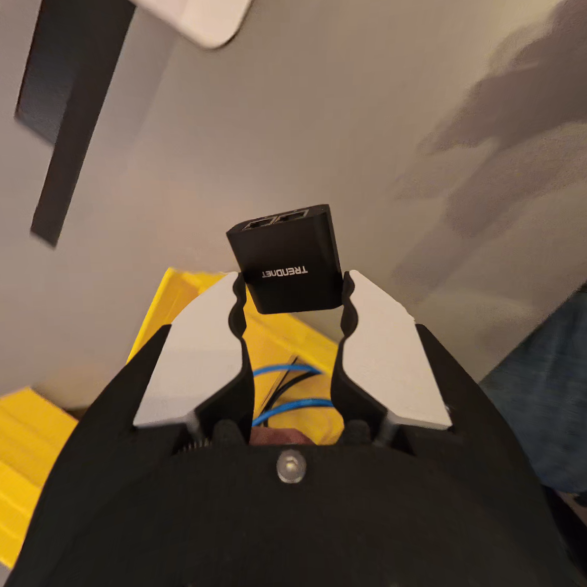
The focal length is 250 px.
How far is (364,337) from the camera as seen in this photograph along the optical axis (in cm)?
8.4

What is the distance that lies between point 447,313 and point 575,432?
181 millimetres

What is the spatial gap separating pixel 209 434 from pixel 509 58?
0.377m

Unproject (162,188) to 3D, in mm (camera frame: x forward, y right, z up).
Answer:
(320, -169, 136)

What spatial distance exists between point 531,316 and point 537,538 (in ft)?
1.020

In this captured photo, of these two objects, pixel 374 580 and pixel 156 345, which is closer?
pixel 374 580

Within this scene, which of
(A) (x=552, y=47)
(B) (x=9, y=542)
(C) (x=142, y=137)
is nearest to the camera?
(A) (x=552, y=47)

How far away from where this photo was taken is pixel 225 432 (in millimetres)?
57

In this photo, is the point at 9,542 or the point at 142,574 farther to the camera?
the point at 9,542

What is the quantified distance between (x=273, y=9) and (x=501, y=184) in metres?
0.296

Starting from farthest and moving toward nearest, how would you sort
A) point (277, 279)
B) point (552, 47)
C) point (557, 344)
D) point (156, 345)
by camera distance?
point (557, 344), point (552, 47), point (277, 279), point (156, 345)

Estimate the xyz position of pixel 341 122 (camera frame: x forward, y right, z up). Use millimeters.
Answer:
(267, 52, 184)

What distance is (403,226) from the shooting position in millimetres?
275

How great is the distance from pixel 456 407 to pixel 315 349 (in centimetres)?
18.6

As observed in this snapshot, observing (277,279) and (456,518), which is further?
(277,279)

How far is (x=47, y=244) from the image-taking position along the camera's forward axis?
37.1 centimetres

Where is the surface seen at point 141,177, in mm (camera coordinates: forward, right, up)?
(322, -197, 151)

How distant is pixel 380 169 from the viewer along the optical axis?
0.881 ft

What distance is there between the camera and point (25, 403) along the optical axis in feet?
1.394

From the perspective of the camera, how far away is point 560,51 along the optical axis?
0.730ft

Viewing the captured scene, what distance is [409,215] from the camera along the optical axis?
0.891ft

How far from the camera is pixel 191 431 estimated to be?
2.44 inches
